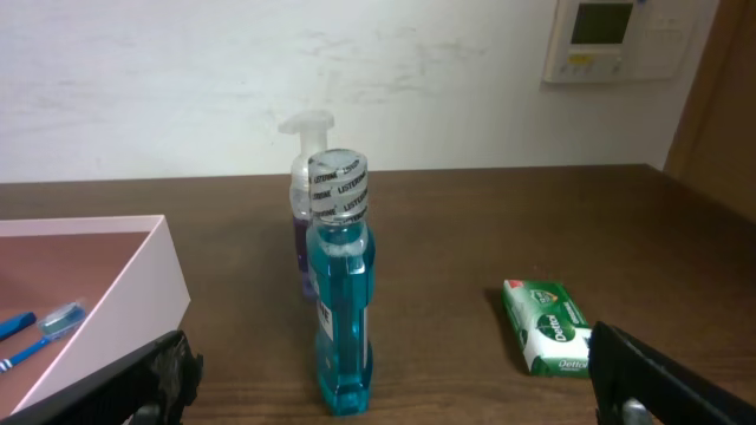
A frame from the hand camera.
Looking through the back of a transparency of this image, is the green soap packet at 552,329 on the left or right of the teal mouthwash bottle at 339,235?
Left
If this image were projected onto a see-through screen, is the green soap packet at 552,329 on the left or right for viewers on the projector's side?
Right
